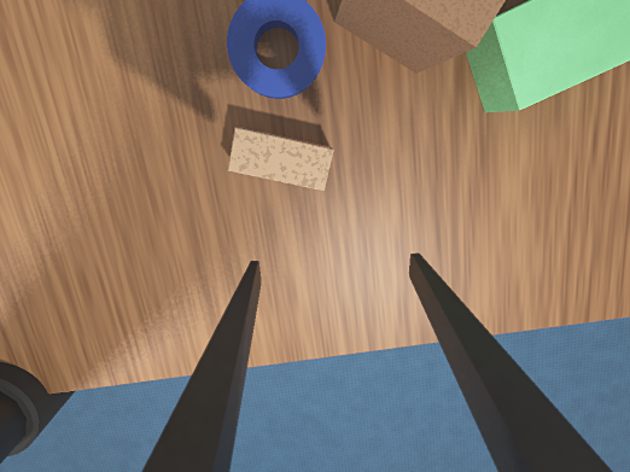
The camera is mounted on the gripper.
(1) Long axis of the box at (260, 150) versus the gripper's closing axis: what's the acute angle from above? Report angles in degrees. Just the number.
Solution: 15
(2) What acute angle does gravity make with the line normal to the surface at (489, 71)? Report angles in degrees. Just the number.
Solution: 90
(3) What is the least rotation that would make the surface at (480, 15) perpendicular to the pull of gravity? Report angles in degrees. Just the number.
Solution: 0
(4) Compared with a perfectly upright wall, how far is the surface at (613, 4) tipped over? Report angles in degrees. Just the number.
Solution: 90
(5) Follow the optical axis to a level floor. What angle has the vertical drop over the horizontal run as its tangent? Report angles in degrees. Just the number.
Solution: 72
